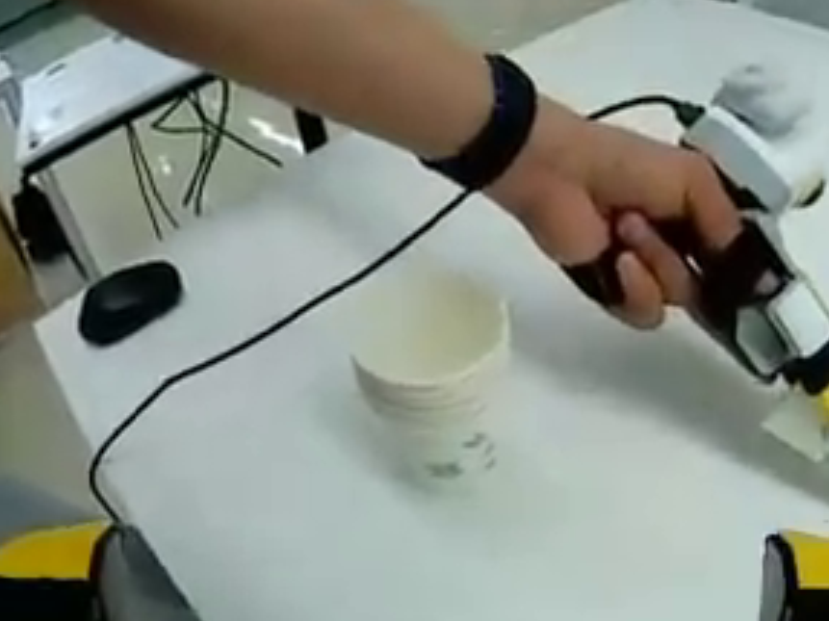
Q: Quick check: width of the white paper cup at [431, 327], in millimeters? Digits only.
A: 62
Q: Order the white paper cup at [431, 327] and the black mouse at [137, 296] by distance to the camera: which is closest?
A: white paper cup
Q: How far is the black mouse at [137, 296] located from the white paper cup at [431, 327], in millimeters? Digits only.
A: 301
